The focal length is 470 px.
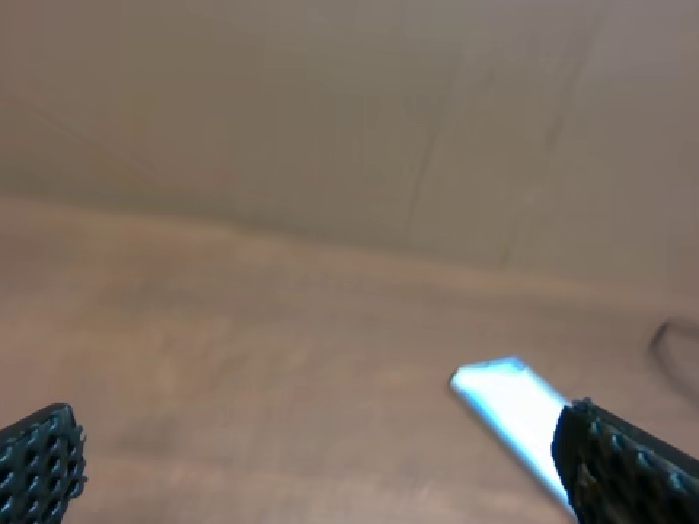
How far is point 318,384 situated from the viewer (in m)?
0.372

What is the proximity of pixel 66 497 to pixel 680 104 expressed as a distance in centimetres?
71.9

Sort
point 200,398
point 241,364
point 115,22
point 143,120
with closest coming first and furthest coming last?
point 200,398 < point 241,364 < point 115,22 < point 143,120

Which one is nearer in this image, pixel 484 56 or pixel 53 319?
pixel 53 319

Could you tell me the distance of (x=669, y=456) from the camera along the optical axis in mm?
75

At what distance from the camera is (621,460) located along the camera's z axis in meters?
0.080

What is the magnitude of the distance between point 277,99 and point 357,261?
8.55 inches

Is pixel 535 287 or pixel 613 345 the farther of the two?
pixel 535 287

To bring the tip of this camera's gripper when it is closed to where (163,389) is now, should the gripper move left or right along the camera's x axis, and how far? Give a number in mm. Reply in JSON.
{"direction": "left", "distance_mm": 126}

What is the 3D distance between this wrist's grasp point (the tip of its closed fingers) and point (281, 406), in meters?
0.262

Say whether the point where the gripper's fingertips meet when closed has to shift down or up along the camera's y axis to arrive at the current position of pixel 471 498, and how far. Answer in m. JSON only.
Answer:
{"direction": "down", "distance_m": 0.118}

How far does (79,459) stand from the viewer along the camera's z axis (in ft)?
0.299

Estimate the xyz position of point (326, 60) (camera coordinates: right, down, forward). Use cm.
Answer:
(-2.7, -23.2, 54.4)

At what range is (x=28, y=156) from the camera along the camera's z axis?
1.883 ft

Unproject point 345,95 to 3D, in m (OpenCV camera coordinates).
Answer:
(-0.005, -0.198, 0.563)

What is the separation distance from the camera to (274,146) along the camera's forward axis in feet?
1.918

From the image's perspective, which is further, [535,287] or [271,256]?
[535,287]

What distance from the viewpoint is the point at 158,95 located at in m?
0.549

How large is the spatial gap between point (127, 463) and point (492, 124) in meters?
0.527

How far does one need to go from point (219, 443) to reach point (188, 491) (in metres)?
0.039

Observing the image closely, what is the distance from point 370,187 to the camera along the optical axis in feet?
2.024

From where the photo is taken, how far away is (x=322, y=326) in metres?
0.446

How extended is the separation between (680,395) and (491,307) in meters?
0.185

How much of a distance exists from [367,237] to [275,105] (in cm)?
21.0

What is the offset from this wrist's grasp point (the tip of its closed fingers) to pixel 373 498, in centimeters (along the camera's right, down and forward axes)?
(2.4, 11.2, 19.8)

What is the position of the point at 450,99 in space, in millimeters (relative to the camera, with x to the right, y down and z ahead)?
(119, -193, 573)

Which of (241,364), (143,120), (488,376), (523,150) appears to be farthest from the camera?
(523,150)
